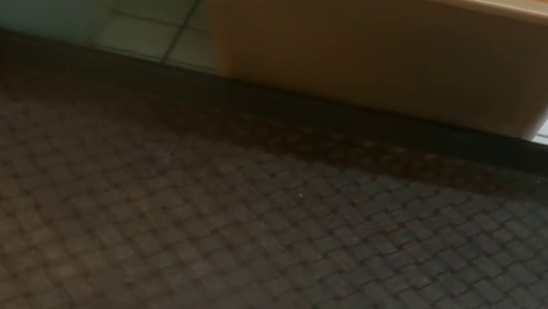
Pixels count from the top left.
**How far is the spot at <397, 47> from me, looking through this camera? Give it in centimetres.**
39.5 cm

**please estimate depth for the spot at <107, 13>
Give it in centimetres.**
47.5 cm

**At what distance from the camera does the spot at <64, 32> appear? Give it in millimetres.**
445 mm

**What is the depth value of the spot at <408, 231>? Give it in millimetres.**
363 mm

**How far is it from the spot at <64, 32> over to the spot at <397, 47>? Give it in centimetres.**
16.8 cm

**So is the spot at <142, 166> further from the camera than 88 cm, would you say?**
Nope

